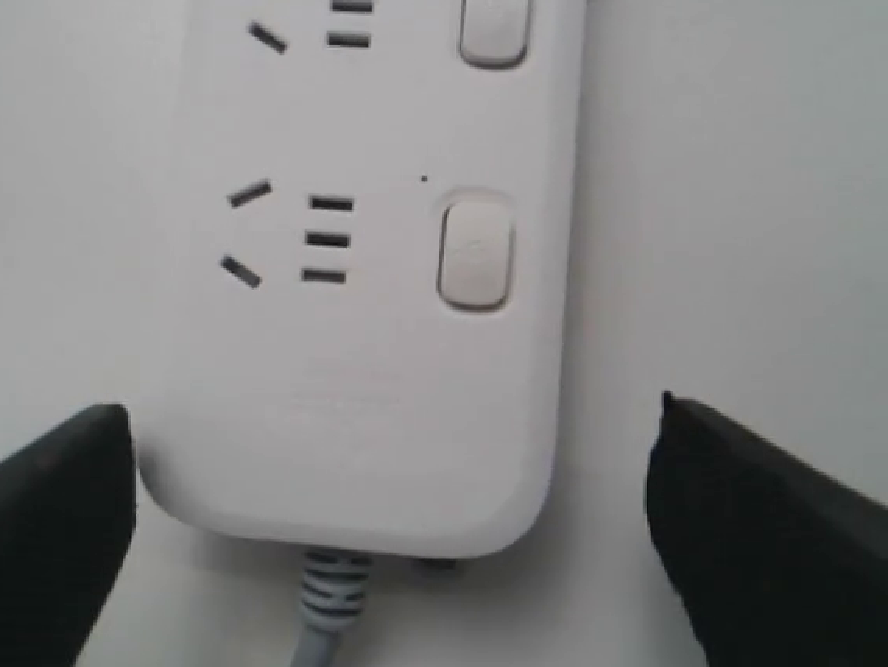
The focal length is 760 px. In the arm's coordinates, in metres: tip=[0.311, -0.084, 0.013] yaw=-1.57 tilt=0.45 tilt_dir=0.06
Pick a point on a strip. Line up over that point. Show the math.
Strip: pixel (360, 349)
Going straight down, the gripper lands at: (397, 485)
Error right in the image: about -0.006 m
Error up in the image: about 0.022 m
Image right, in the arm's axes = (cos(yaw), sin(yaw)) = (cos(-1.57), sin(-1.57)) = (0.001, -1.000)
Image up, in the arm's axes = (-sin(yaw), cos(yaw)) = (1.000, 0.001)
Move = error right * image right + error up * image up = -0.006 * (0.001, -1.000) + 0.022 * (1.000, 0.001) = (0.022, 0.006) m
New position = tip + move = (0.311, -0.084) + (0.022, 0.006) = (0.333, -0.078) m
Distance to move = sqrt(0.022^2 + 0.006^2) = 0.023 m
Lined up already (within 0.02 m)? 0.023 >= 0.02, so no
